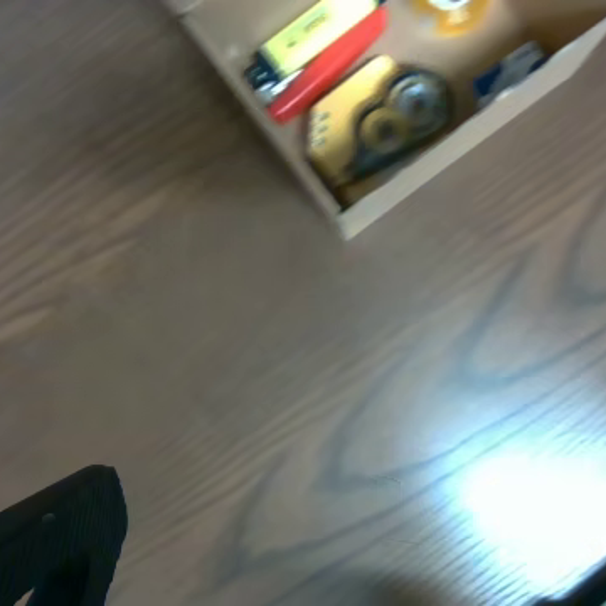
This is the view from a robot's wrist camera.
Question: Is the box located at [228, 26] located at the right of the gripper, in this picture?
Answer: no

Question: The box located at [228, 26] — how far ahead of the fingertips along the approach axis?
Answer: The box located at [228, 26] is 11.0 in ahead.

